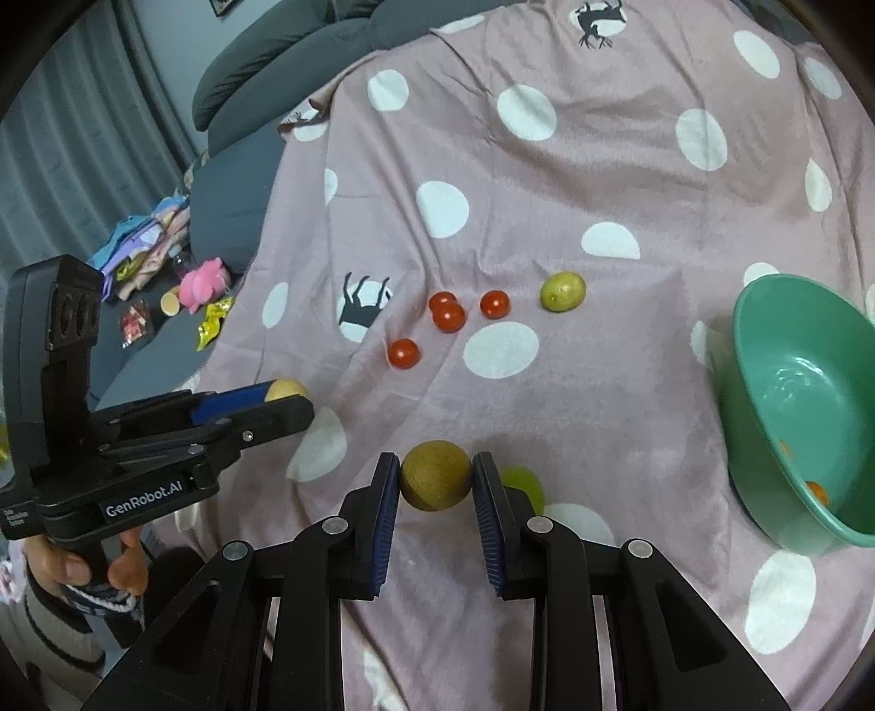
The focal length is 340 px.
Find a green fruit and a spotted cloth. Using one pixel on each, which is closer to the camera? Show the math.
Green fruit: at (436, 470), depth ≈ 10.9 cm
Spotted cloth: at (663, 151), depth ≈ 23.8 cm
Depths: 10.9 < 23.8
Answer: green fruit
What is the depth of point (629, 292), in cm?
27.5
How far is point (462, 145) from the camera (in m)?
0.340
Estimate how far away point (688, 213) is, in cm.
26.7
